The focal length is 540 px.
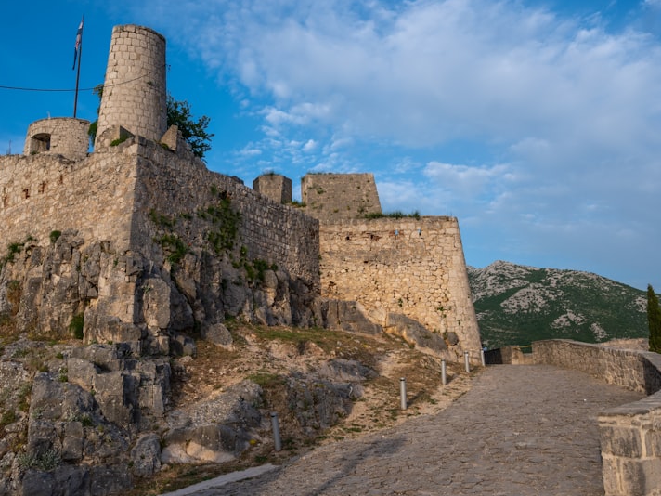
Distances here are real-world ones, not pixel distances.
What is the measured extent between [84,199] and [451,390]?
14899mm

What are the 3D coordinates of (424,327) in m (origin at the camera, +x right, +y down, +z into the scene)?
(4.56, 3.88, 27.31)

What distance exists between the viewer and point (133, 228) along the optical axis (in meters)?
17.3

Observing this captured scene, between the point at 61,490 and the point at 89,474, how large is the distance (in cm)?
61

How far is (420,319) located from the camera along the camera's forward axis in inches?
1095

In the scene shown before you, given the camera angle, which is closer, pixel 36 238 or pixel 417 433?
pixel 417 433

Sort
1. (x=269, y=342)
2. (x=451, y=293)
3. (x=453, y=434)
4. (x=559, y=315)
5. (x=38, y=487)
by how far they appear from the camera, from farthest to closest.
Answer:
1. (x=559, y=315)
2. (x=451, y=293)
3. (x=269, y=342)
4. (x=453, y=434)
5. (x=38, y=487)

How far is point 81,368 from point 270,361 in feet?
19.0

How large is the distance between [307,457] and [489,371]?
1438 cm

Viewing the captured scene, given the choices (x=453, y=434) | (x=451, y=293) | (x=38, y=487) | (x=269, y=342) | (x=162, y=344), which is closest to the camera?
(x=38, y=487)

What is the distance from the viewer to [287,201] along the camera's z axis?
31.9 metres

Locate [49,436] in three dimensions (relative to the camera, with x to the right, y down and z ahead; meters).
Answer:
(-6.39, 4.28, 11.91)

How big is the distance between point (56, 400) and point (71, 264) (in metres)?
6.02

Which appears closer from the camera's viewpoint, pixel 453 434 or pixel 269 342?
pixel 453 434

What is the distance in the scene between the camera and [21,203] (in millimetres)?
21856

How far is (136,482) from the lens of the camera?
1173 cm

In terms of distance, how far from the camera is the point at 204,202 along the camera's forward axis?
69.6 ft

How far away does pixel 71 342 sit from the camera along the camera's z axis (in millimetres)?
15405

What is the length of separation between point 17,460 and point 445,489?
29.9 ft

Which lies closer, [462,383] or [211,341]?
[211,341]

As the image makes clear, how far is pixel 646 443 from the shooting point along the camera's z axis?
6.92m

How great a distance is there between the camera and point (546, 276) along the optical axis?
7490cm

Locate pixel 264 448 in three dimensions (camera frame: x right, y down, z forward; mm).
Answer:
(-1644, 4881, 13309)
